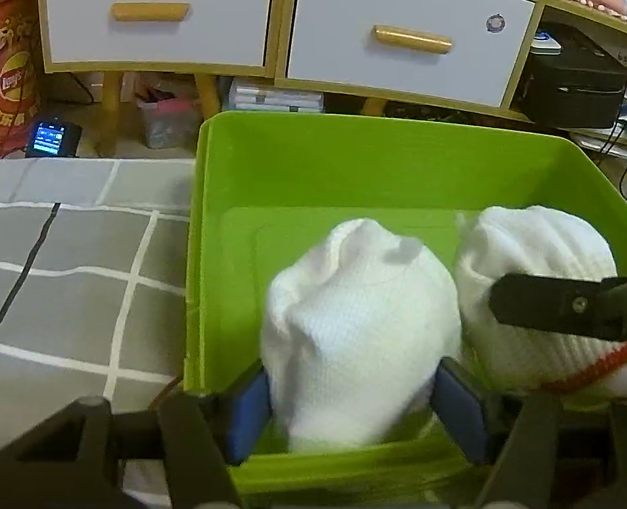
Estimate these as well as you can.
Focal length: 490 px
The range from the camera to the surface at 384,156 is 304 mm.
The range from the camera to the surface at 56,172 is 318 mm.
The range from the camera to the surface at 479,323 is 178 mm.
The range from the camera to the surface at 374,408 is 128 mm.
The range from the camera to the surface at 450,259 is 304 mm.
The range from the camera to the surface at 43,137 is 669 mm.
